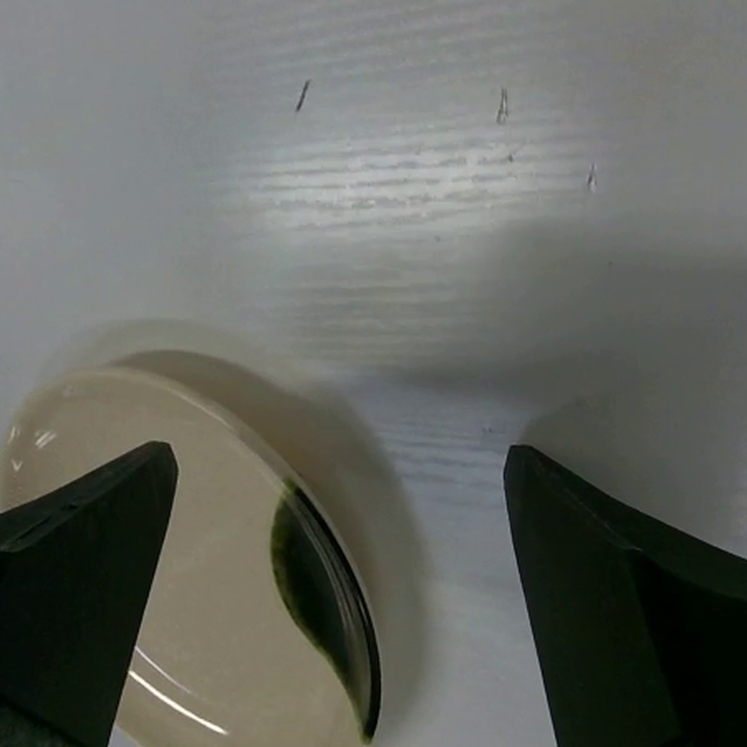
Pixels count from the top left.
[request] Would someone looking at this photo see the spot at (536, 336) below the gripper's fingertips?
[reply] no
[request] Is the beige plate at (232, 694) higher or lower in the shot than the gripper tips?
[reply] lower
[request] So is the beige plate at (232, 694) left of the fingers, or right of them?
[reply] left
